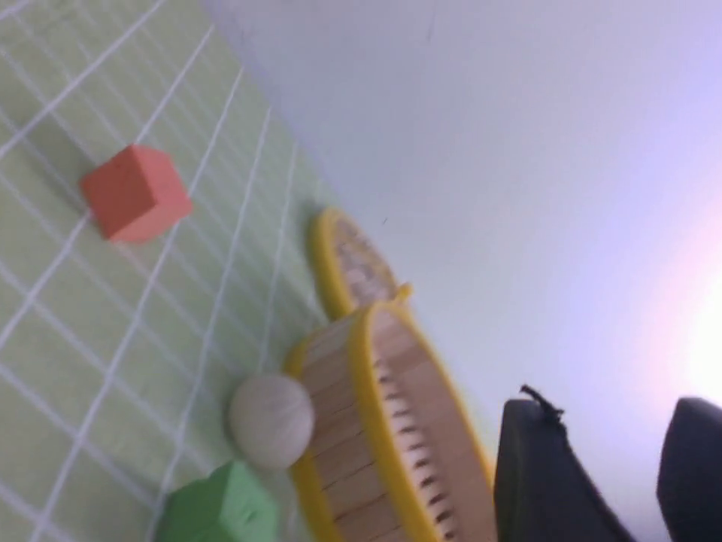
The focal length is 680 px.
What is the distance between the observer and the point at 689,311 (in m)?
0.889

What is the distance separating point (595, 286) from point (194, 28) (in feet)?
1.851

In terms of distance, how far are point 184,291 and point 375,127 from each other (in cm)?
42.7

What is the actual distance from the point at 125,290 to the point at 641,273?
27.47 inches

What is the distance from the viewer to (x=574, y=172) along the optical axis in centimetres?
78.8

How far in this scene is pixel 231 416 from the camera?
14.66 inches

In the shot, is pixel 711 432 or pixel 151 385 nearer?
pixel 711 432

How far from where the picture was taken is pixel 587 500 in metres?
0.088

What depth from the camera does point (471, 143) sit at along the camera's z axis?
0.774 meters

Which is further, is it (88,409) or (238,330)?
(238,330)

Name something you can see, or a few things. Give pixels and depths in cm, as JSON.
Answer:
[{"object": "off-white bun", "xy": [271, 421], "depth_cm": 36.2}, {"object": "basket", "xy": [342, 421], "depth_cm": 40.7}]

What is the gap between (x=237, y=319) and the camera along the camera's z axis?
0.438m

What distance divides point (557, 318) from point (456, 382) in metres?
0.160

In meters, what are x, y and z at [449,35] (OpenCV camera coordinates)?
(0.092, -0.245, 0.713)

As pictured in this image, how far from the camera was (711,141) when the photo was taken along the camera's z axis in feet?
2.514

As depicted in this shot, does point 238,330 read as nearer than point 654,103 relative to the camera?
Yes

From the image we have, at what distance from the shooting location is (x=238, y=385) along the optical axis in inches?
15.74

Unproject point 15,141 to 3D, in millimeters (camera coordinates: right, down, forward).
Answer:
(-163, -61, 319)
